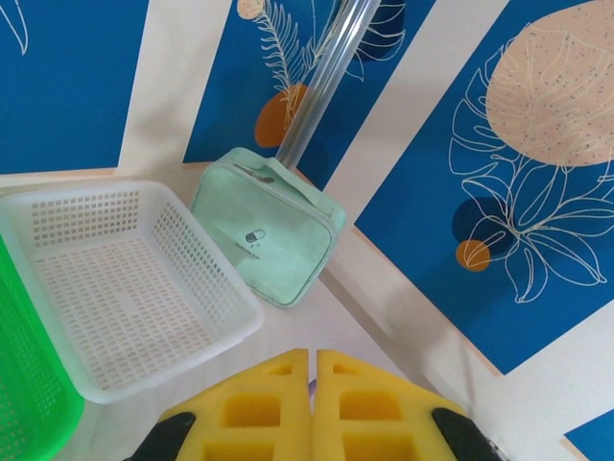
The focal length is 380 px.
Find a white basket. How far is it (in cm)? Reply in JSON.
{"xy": [197, 265], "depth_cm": 64.6}
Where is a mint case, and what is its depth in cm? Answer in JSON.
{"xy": [273, 230], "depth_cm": 64.9}
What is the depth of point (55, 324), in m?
0.431
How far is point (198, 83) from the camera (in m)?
0.626
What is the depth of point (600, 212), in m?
0.562
